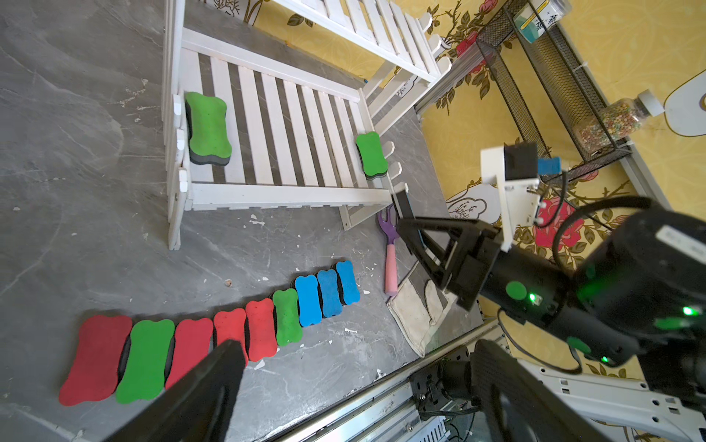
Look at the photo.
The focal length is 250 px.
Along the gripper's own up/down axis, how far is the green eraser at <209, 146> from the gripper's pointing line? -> up 3.4 cm
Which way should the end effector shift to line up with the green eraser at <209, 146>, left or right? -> left
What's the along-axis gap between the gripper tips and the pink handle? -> roughly 36.8 cm
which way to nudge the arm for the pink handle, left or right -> right
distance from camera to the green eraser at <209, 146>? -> roughly 24.5 cm
